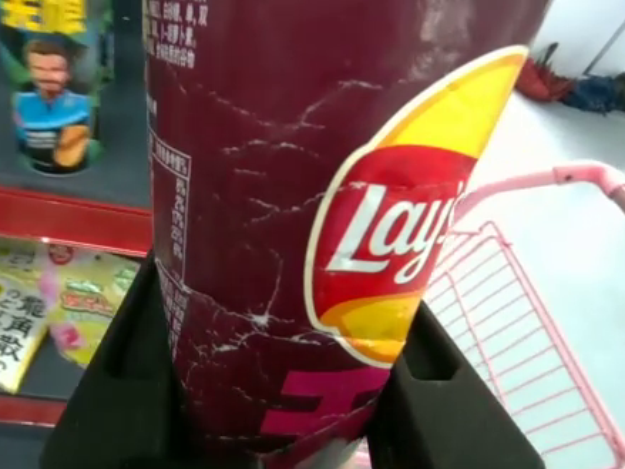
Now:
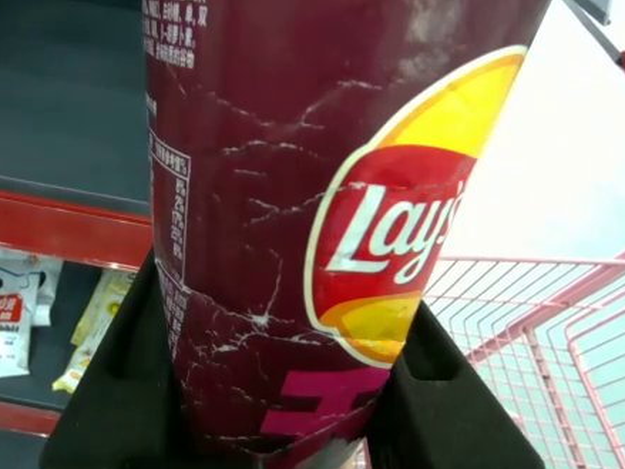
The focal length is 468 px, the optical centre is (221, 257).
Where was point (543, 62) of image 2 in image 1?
hidden
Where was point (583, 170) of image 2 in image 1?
hidden
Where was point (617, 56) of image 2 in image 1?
hidden
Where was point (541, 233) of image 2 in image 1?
hidden
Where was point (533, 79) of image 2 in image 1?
hidden
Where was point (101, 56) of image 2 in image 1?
out of view
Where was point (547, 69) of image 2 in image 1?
hidden
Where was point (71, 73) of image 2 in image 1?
out of view
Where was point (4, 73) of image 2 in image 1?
out of view
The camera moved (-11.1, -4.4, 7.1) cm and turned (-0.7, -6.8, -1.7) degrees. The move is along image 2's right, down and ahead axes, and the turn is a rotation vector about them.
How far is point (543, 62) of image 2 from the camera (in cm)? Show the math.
Match in image 1: hidden, so can't triangulate
Estimated depth ~ 268.9 cm
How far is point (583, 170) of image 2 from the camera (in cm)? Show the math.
Match in image 1: hidden, so can't triangulate
Estimated depth ~ 206.9 cm
